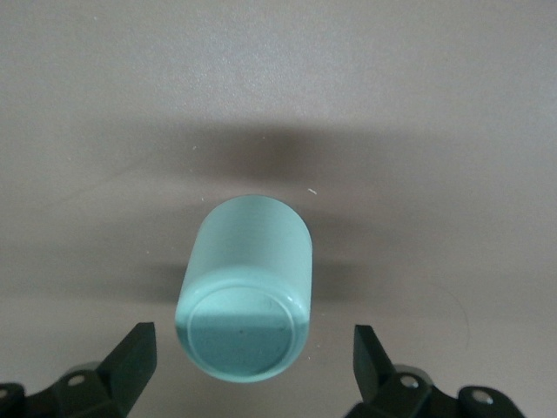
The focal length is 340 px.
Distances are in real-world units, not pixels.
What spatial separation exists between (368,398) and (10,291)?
230 millimetres

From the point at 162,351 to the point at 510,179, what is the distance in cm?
25.3

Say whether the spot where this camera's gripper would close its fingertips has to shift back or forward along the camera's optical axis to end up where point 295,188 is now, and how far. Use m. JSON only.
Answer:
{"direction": "forward", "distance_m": 0.039}

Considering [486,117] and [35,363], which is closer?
[486,117]

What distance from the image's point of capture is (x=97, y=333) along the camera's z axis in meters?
0.228

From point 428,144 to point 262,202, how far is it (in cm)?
10.3

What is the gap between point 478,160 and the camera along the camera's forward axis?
20.0 cm

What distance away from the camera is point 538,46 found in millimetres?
183

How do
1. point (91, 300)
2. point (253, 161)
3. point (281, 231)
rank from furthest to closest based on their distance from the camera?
point (91, 300) > point (253, 161) > point (281, 231)

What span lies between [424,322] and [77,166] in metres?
0.244

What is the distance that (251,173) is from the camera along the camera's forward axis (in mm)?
200

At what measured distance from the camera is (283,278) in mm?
136

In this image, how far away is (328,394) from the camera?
0.246 m

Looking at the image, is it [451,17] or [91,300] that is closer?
[451,17]

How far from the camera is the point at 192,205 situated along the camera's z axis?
20.5 cm

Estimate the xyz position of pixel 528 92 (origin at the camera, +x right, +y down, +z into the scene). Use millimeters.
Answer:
(141, -67, 190)

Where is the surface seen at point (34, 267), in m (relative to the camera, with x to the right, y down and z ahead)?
(-0.158, 0.037, 0.214)

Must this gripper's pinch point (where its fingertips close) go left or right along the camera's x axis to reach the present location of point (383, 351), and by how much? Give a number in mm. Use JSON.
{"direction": "right", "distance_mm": 49}

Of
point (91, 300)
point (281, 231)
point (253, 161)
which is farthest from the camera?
point (91, 300)

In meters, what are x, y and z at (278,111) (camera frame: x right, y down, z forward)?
(-0.002, -0.056, 0.190)

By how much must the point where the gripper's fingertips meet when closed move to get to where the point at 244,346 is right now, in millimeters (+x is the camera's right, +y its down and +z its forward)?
(-4, -4, -26)

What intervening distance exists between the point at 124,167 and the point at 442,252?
8.05 inches

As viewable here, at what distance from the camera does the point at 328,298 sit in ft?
0.735

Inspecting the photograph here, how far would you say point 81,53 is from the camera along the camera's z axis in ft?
0.590

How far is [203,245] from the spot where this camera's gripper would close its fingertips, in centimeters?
5.1

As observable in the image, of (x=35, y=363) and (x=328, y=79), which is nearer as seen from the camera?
(x=328, y=79)

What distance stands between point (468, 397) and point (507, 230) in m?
0.153
